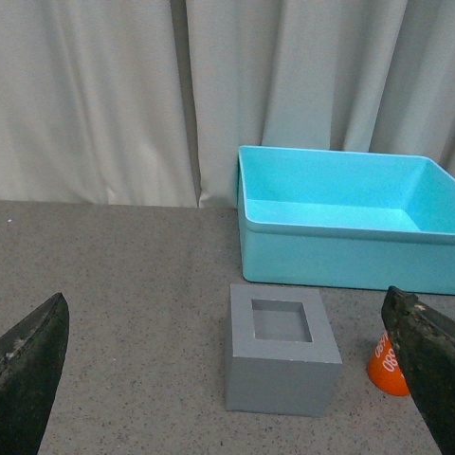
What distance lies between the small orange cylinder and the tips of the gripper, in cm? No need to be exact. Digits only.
35
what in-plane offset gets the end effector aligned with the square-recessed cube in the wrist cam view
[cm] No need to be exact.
right: 7; down: 18
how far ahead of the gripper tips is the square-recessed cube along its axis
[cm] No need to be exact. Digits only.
14
